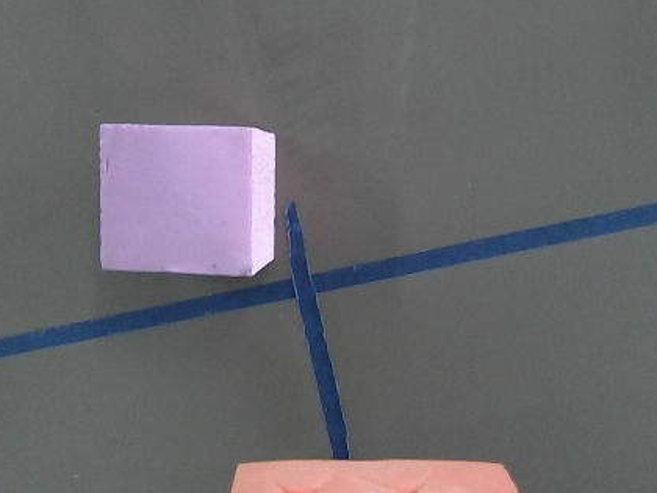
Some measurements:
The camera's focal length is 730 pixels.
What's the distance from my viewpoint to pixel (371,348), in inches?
Pixel (371,348) has a depth from the camera of 13.6 in.

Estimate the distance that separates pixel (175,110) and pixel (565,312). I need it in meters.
The real-world distance between pixel (175,110) and pixel (565,312) is approximately 0.205 m.

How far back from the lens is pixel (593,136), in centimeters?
The estimated depth of pixel (593,136) from the camera is 32.8 cm.

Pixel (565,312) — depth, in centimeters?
Pixel (565,312) has a depth from the camera of 33.7 cm.

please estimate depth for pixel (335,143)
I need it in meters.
Pixel (335,143) sits 0.338 m from the camera.

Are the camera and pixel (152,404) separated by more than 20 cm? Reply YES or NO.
YES

